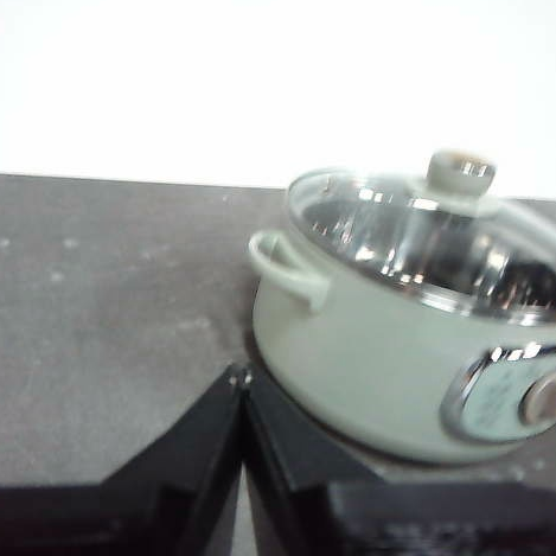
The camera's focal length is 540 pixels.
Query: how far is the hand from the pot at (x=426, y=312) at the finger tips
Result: 8.6 inches
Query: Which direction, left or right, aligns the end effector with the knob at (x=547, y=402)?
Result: right
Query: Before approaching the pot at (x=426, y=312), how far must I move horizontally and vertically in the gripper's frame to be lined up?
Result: 4.3 inches to the right, then 2.5 inches down
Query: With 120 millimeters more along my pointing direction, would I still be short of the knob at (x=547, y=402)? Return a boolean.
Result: true
